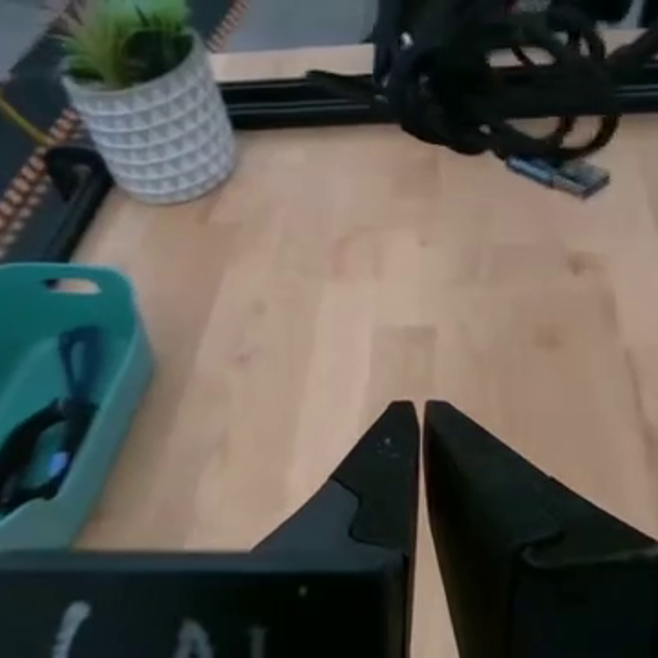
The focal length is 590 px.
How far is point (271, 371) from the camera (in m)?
0.454
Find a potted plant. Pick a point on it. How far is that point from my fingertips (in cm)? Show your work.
Where the fingertips would meet: pixel (418, 438), depth ≈ 11.0 cm
Potted plant: pixel (136, 72), depth ≈ 51.6 cm
Ahead = object depth − fingertip depth = 51.6 − 11.0 = 40.6 cm
Right of the fingertips ≈ -20.9 cm
Down from the fingertips ≈ -25.0 cm
Total distance = √(ahead² + right² + down²) = √(40.6² + (-20.9)² + (-25.0)²) = 52.1 cm
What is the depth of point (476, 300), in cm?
47.5
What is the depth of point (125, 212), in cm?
59.6
